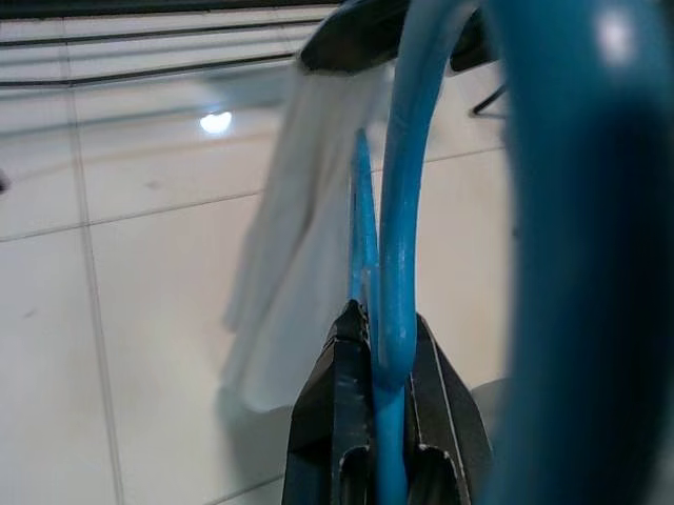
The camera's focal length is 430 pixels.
[request] Please report how much more distance separates the camera from the spot at pixel (91, 249) than from the spot at pixel (404, 235). A rough figure will do.
[reply] 672 millimetres
[request] i need the depth for the spot at pixel (329, 98)
A rough figure will do.
[reply] 207 millimetres
[request] For this image, determine the depth of the spot at pixel (609, 403). A rough figure will do.
[reply] 53 millimetres
[request] What's the distance to the spot at pixel (340, 366) from the camera position? A rough figure will do.
[reply] 72 millimetres
[request] What's the depth to the spot at pixel (146, 150)? A rough figure will do.
[reply] 853 millimetres
